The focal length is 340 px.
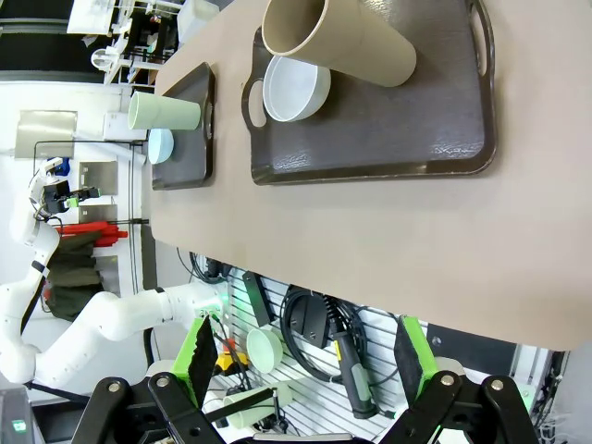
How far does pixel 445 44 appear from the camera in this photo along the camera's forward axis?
30.4cm

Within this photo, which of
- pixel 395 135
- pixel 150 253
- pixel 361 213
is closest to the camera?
pixel 395 135

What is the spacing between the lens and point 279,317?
0.801 meters

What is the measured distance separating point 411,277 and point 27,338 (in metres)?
4.338

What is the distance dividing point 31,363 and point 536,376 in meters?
1.076

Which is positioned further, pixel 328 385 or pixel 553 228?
pixel 328 385

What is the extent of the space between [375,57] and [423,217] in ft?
0.583

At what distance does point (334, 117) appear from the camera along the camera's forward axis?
433mm

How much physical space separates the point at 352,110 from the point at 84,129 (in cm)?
406.9

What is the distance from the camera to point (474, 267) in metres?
0.311

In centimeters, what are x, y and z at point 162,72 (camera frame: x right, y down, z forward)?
(-46.2, -52.4, 97.2)

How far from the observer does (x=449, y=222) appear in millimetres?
332

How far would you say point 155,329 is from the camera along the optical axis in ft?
13.122

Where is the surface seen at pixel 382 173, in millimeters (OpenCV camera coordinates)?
(94, -64, 374)

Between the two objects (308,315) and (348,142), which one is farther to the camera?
(308,315)

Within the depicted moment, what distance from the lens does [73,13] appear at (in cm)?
206.3

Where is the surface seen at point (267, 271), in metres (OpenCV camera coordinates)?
(-0.057, 0.073, 0.579)

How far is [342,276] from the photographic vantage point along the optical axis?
45.0 cm

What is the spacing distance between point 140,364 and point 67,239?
1.879 m

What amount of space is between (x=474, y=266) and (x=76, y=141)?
13.858ft

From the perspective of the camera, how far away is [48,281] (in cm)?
291.4

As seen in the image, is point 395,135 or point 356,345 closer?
point 395,135

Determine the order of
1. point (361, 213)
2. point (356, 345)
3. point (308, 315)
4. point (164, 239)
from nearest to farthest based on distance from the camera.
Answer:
point (361, 213), point (356, 345), point (308, 315), point (164, 239)
